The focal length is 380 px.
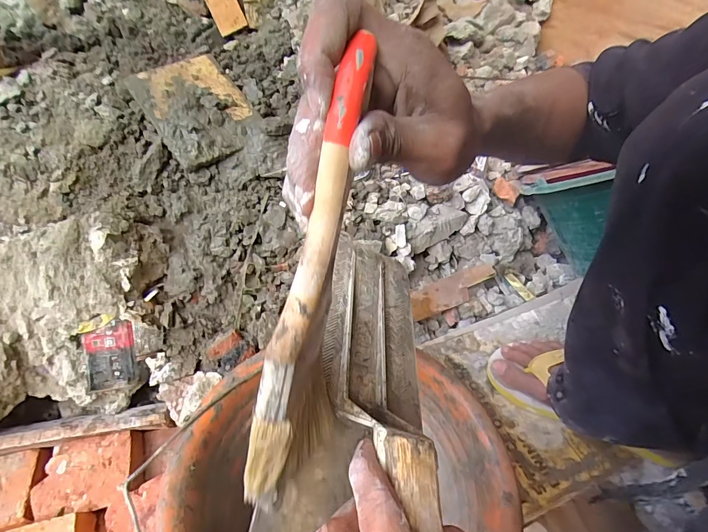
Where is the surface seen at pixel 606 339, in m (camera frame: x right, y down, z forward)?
(0.206, 0.060, 0.308)

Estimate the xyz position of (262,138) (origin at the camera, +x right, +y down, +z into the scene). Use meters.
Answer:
(-0.136, -0.188, 0.558)

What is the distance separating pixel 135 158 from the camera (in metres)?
0.55

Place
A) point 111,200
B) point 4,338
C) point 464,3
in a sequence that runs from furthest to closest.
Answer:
point 464,3 > point 111,200 > point 4,338

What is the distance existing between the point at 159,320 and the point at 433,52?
468 millimetres

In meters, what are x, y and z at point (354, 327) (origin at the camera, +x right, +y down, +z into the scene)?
(0.000, 0.045, 0.275)

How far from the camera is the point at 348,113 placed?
14.3 cm

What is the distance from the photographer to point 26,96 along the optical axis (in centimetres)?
54.1

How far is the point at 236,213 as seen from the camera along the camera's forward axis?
1.803 feet

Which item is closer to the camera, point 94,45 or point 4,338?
point 4,338

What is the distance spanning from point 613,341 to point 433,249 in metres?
0.35

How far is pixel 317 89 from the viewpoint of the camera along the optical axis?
0.14m

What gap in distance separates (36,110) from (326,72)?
2.025 feet

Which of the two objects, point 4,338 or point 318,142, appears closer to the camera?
point 318,142

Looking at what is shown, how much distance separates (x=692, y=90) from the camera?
199mm

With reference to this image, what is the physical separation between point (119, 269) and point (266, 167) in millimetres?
239

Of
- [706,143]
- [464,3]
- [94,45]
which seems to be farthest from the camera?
[464,3]

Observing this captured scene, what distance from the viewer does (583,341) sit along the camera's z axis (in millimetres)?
334

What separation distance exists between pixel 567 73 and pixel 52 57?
0.73m

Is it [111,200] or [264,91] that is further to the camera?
[264,91]

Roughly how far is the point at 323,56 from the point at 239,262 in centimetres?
43.4

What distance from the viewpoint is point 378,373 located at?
10.16 inches

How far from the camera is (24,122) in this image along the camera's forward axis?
53.2cm
